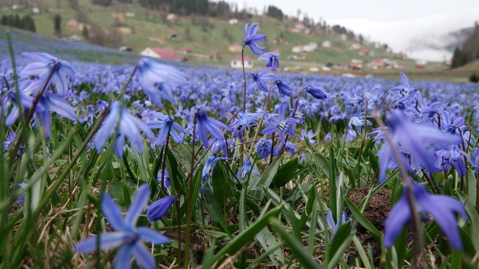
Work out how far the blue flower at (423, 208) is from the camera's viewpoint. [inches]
7

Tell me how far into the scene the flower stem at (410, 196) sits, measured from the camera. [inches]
7

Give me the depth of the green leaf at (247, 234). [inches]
10

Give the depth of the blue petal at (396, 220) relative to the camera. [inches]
7

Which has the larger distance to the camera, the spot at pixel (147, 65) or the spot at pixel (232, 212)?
spot at pixel (232, 212)

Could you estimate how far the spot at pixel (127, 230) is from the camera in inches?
7

